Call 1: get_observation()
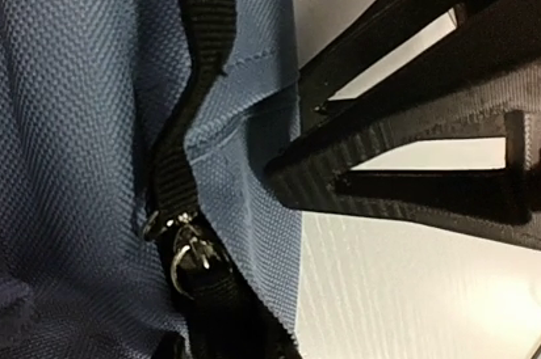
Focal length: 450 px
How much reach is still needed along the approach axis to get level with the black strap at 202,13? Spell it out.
Twenty-three millimetres
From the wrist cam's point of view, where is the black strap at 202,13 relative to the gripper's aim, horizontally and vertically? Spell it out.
Six millimetres left, seventy millimetres up
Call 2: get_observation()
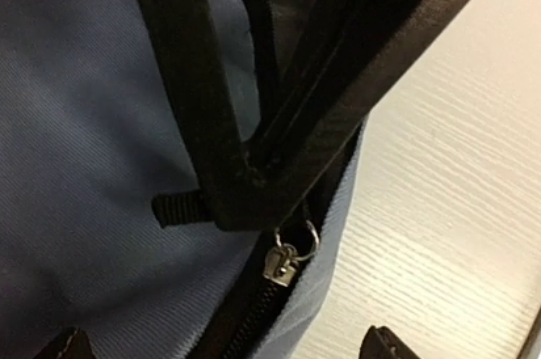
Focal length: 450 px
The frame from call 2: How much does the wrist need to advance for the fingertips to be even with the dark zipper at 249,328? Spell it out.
Twenty millimetres
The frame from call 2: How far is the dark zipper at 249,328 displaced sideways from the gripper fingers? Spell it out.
Five millimetres right
